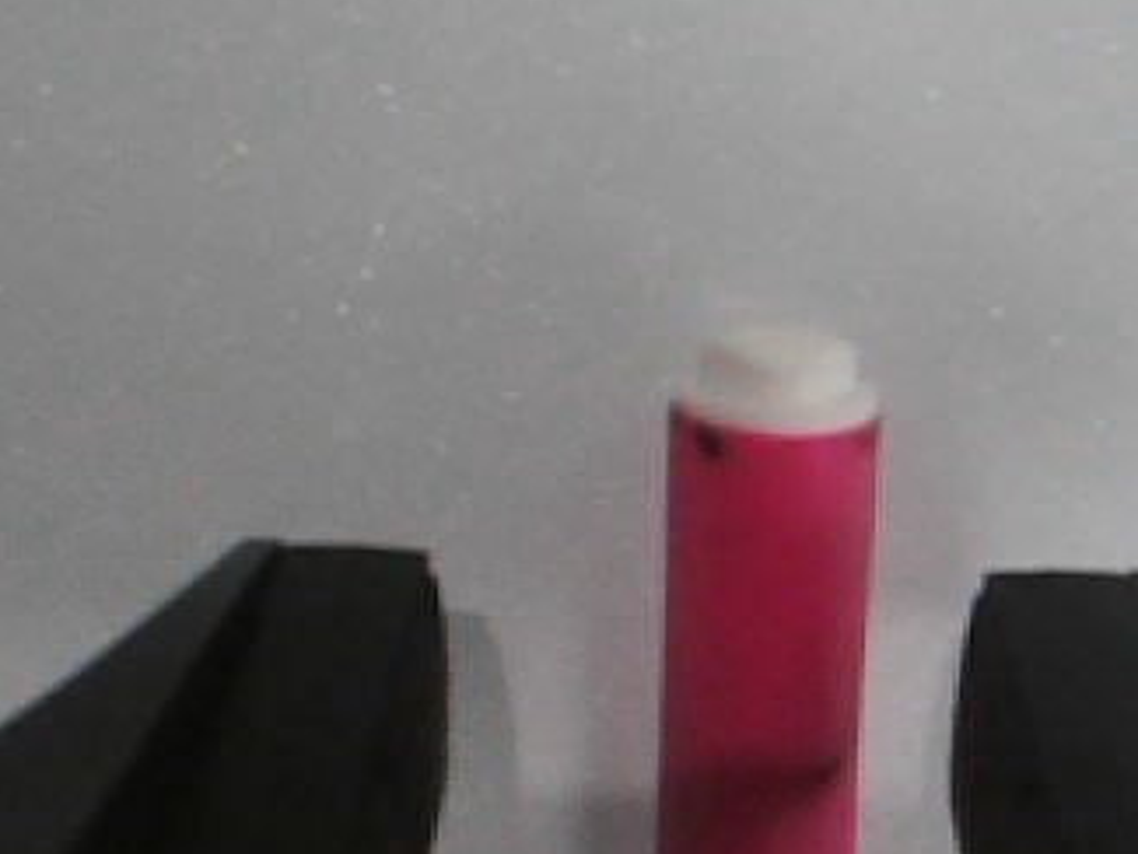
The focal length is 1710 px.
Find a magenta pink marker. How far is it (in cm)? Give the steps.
Location: (775, 435)
Opposite edges: (662, 761), (855, 767)
Size in the image = sqrt((855 - 662)^2 + (767 - 761)^2) = 193 px
Physical size: about 1.4 cm
Depth = focal length * physical size / size in the image = 1710 * 1.4 / 193 = 12.4 cm
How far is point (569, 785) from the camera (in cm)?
14.0
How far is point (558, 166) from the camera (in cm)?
13.3
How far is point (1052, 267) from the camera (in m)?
0.135
